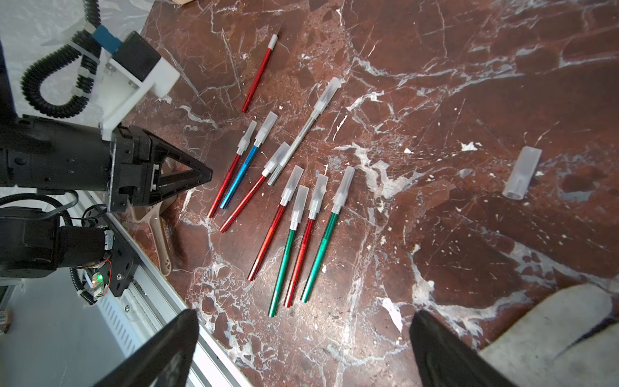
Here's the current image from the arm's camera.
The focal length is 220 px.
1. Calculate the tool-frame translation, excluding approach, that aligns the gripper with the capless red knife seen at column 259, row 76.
Left by 6.6 cm, then up by 9.0 cm
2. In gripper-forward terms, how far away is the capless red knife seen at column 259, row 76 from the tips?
29.5 cm
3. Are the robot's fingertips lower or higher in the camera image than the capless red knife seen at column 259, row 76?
Lower
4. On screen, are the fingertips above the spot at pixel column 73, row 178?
No
